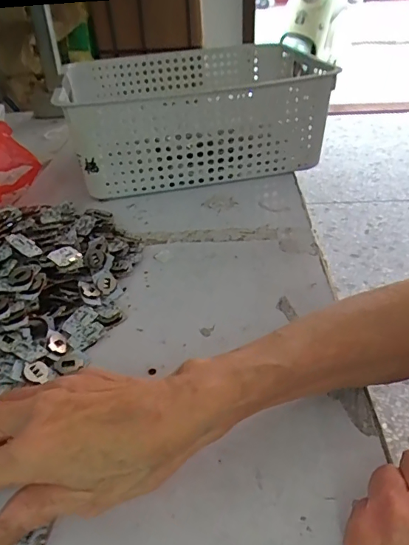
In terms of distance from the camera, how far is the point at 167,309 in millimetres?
384

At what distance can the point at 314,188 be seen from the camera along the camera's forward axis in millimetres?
2630

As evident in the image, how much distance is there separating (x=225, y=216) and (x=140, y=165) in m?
0.127

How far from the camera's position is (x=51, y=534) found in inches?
9.08

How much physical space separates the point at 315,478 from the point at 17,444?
16.4cm

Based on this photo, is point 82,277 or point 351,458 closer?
point 351,458

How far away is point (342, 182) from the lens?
8.939ft

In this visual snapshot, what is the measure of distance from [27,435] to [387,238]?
6.757ft

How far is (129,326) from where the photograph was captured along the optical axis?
1.201 ft

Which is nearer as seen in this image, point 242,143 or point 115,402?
point 115,402

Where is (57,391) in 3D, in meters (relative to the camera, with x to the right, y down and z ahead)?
(-0.079, 0.064, 0.234)

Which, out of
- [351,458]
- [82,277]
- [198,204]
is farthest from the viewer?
[198,204]

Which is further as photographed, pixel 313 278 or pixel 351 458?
pixel 313 278

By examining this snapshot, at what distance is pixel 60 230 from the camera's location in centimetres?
42.2

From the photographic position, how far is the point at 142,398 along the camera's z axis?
225 mm

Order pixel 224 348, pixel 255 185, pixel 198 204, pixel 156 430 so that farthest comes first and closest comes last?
pixel 255 185, pixel 198 204, pixel 224 348, pixel 156 430

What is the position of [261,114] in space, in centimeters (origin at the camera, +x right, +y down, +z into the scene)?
(7.0, -19.5, 53.6)

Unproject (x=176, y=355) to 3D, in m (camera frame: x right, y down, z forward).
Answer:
(-0.021, 0.064, 0.338)

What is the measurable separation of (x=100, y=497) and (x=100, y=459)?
0.019 metres

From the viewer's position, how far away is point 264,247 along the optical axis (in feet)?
1.492

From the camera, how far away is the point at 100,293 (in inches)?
15.46

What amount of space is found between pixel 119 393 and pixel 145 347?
0.378ft

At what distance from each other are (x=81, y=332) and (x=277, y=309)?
165 mm
